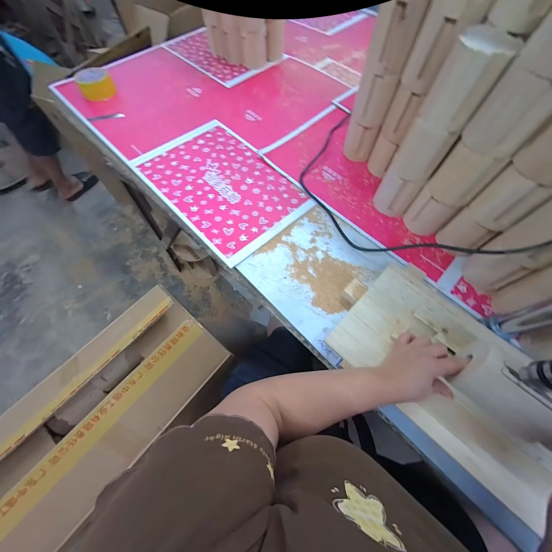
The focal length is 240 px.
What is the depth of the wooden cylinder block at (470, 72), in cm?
35.5
